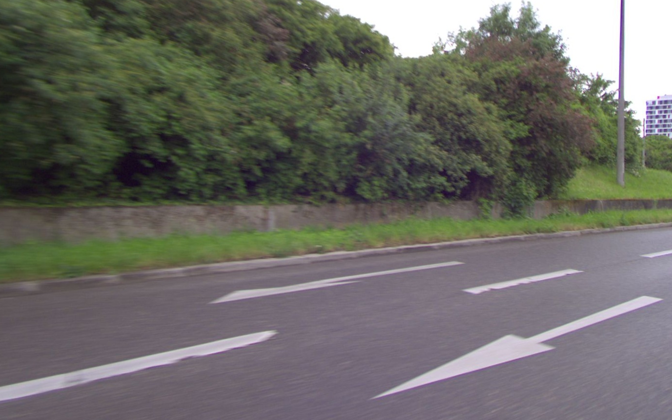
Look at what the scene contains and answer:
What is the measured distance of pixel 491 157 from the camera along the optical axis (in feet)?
48.0

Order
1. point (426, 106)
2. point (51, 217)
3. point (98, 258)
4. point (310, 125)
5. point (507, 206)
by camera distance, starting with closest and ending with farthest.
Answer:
point (98, 258) → point (51, 217) → point (310, 125) → point (426, 106) → point (507, 206)

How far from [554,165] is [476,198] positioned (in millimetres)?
4882

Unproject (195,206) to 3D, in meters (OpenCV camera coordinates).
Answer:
(-2.81, -0.07, 10.08)

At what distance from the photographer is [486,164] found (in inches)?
564

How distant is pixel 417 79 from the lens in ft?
48.7

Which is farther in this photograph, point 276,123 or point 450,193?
point 450,193

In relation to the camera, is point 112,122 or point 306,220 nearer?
point 112,122

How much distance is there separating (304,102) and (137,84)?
12.1ft

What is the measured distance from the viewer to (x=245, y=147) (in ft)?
34.4

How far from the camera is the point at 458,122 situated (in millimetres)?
13839

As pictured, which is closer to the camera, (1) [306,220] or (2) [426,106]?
(1) [306,220]

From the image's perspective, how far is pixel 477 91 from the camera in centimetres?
1645

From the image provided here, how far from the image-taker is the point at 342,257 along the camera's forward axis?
9.31 meters

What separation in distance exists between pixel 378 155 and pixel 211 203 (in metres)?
4.23

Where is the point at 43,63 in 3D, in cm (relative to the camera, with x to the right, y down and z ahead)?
(-430, -209, 742)

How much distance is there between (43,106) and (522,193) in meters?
13.5

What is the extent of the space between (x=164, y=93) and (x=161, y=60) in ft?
4.92

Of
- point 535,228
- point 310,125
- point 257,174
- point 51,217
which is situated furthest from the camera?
point 535,228

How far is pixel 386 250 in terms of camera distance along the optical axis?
9950 mm

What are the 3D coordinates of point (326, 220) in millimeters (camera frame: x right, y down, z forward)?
(-218, 253, 11735)

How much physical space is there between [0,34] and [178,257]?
3.85 metres

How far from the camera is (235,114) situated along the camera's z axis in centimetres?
1126
